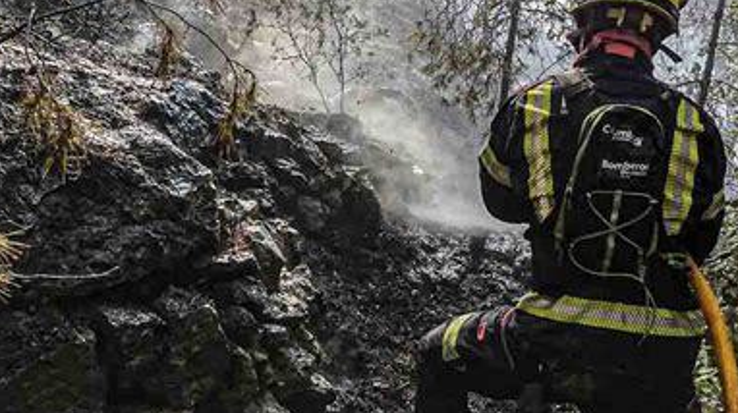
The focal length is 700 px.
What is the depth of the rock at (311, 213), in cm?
593.0
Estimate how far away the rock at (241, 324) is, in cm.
399.0
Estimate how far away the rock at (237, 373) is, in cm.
381.4
